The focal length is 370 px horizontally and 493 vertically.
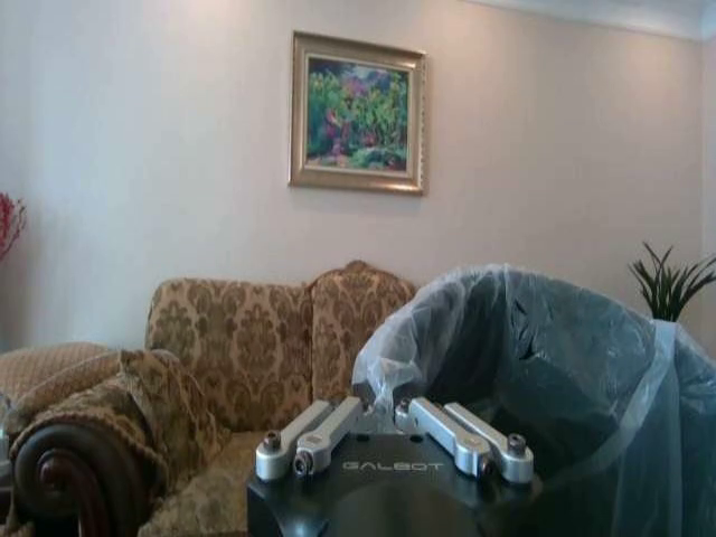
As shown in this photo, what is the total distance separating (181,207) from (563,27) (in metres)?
2.594

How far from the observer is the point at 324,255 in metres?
2.086

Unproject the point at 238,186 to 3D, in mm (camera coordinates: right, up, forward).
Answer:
(-669, 351, 2002)

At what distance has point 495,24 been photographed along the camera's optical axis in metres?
2.338

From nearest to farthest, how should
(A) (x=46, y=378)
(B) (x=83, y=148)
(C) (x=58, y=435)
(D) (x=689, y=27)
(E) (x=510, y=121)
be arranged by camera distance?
(C) (x=58, y=435), (A) (x=46, y=378), (B) (x=83, y=148), (E) (x=510, y=121), (D) (x=689, y=27)

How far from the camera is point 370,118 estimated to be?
2142mm

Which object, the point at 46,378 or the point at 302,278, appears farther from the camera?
the point at 302,278

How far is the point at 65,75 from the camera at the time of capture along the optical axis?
1.851 m

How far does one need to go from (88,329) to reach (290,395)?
1088mm

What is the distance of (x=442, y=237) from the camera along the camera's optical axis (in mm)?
2235

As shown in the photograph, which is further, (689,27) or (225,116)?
(689,27)

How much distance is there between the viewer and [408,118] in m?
2.184

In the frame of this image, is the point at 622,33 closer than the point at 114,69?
No

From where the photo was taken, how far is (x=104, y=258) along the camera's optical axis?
6.106ft

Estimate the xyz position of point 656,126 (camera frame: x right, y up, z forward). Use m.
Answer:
(2.155, 0.784, 2.603)

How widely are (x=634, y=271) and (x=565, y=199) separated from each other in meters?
0.676

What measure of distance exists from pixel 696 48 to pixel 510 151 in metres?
1.717

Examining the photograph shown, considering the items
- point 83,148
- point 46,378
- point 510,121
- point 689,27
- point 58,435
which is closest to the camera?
point 58,435

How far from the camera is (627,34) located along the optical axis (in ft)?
8.404

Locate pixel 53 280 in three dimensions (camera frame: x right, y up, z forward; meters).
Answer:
(-1.542, -0.036, 1.814)

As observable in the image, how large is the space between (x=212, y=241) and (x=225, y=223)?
101mm

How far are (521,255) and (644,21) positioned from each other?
5.475ft

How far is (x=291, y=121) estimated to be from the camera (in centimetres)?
204.4
